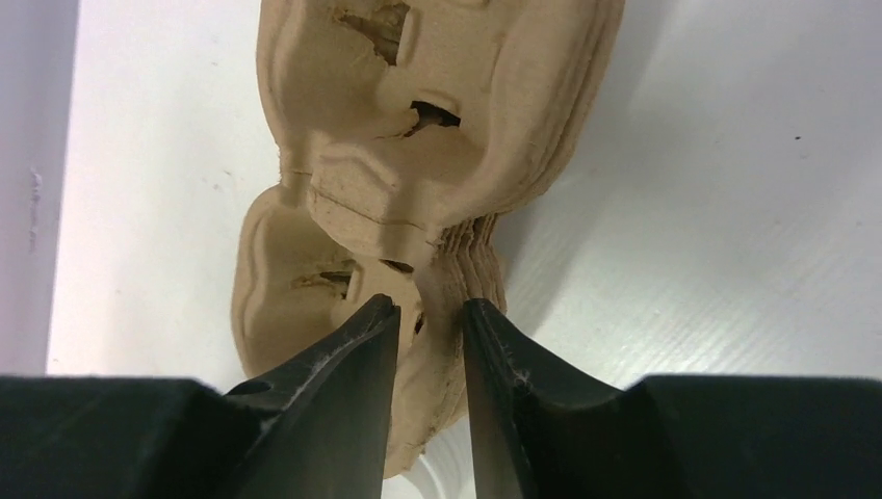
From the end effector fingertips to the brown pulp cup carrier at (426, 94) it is 7.3 centimetres.
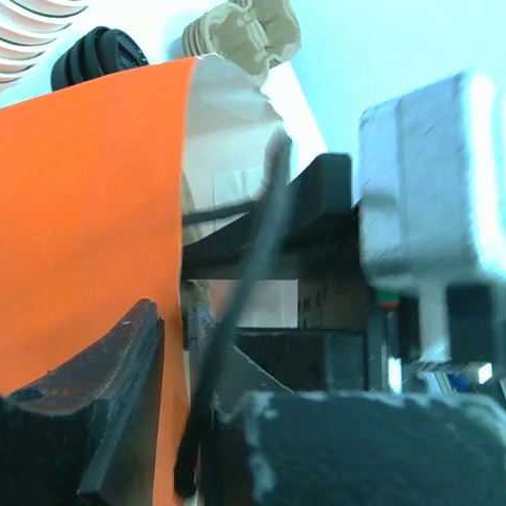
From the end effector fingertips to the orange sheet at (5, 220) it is 8.2 centimetres.
